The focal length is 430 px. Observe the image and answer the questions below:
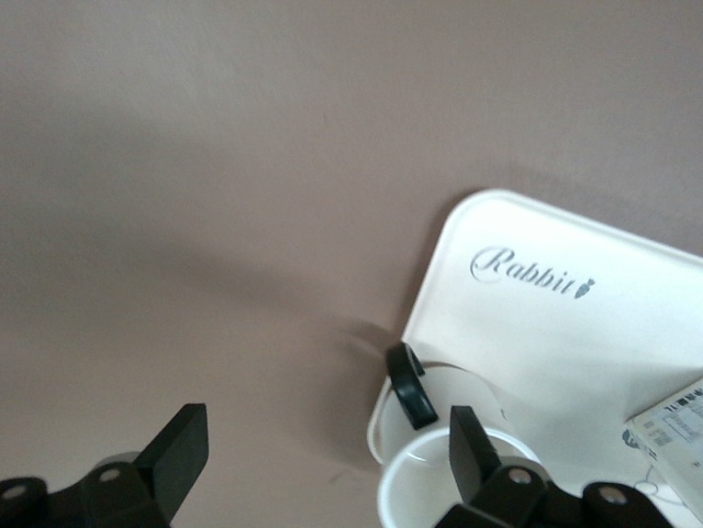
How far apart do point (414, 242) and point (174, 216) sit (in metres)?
0.16

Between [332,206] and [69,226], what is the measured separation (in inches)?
7.03

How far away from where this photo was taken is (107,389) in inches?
12.22

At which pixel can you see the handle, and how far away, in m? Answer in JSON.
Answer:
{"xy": [409, 384], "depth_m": 0.234}

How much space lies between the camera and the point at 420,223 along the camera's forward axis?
28.3 cm

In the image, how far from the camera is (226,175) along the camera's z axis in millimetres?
277

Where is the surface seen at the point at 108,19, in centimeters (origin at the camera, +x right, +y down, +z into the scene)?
(-15.1, -15.3, 25.9)

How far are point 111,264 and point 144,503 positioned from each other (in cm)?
24.1

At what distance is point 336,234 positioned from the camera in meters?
0.28

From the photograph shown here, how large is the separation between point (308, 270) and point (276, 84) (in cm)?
12.0

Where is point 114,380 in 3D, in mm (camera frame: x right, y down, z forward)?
(-175, 81, 309)

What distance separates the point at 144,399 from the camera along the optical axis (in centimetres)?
31.2

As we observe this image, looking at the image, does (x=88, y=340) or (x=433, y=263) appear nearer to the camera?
(x=433, y=263)

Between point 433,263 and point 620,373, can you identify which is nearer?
point 433,263

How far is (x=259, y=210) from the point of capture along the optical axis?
282 mm

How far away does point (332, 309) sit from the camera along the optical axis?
0.970ft

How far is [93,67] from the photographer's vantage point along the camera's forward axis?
0.27 meters

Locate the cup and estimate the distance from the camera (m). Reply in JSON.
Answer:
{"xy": [441, 491], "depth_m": 0.244}

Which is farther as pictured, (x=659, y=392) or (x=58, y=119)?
(x=659, y=392)
